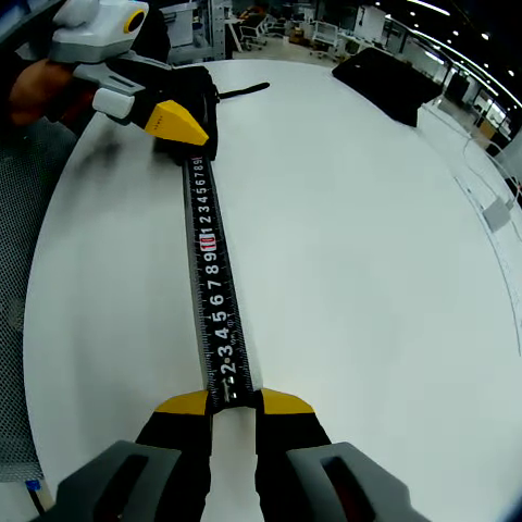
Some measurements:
<question>Not the length, the width: how wide is the tape measure? Report lengths in cm. Roughly is fine. Tell me briefly.</question>
<answer>2 cm, roughly.</answer>
<question>Tell me how far into the scene the tape measure sits, measured from the camera. Report lengths in cm. Roughly is fine. Answer in a sentence.</question>
<answer>The camera is 12 cm from the tape measure.</answer>
